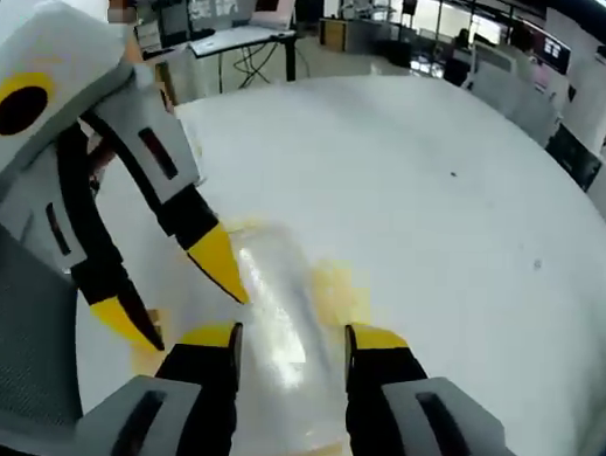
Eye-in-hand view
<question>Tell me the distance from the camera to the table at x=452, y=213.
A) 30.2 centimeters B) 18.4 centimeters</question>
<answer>A)</answer>
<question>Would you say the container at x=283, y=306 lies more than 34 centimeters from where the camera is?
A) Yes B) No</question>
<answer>B)</answer>
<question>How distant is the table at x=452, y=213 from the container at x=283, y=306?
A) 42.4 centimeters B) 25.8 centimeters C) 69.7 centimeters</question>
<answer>B)</answer>
